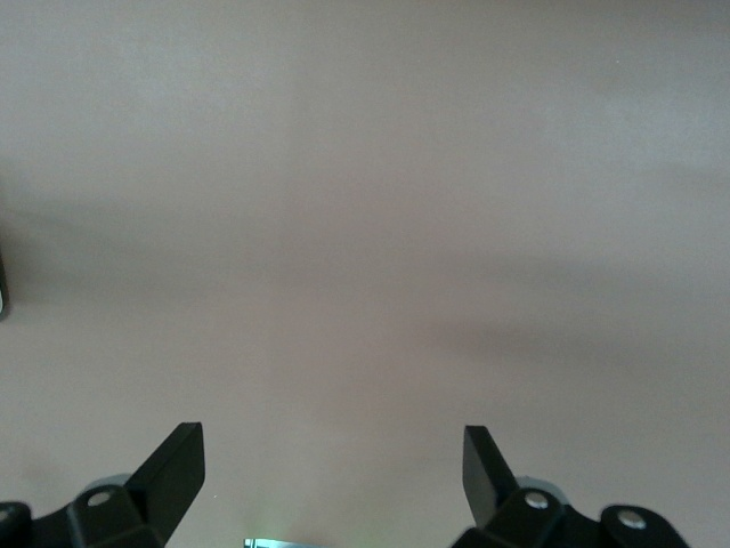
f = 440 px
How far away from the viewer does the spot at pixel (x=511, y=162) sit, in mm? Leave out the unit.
515
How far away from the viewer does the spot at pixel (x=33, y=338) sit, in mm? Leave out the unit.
593
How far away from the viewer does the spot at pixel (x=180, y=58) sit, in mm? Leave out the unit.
493
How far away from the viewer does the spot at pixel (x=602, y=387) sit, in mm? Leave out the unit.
592
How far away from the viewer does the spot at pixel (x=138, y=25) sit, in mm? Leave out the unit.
485
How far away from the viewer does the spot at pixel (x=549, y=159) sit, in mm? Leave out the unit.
513
